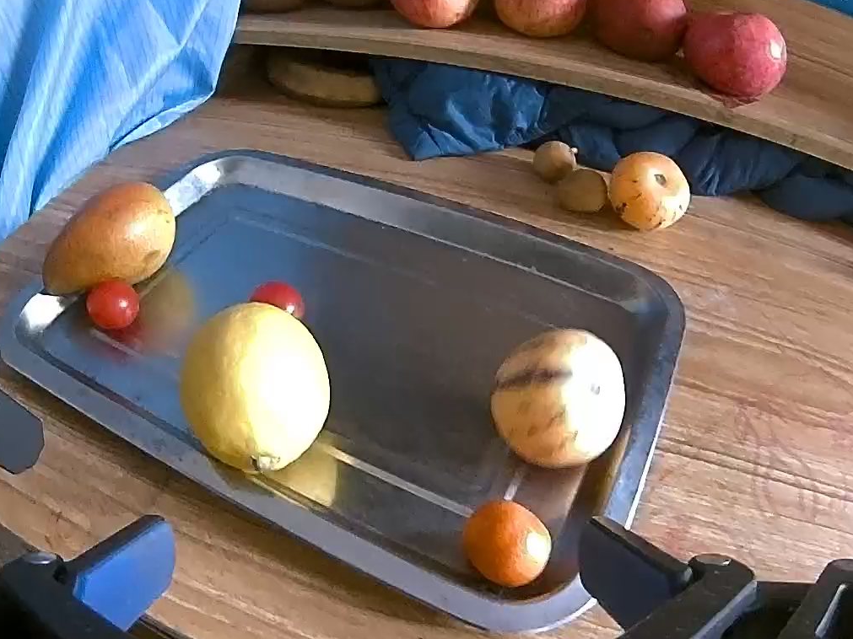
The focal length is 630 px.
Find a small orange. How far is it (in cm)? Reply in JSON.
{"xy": [504, 543], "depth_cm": 19.4}
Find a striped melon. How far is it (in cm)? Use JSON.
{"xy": [558, 398], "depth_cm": 21.2}
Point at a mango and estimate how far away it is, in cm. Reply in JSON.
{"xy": [112, 235], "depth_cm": 28.2}
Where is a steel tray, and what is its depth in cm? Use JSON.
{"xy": [646, 297], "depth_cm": 29.0}
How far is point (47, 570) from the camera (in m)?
0.083
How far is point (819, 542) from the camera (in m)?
0.205
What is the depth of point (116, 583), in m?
0.097
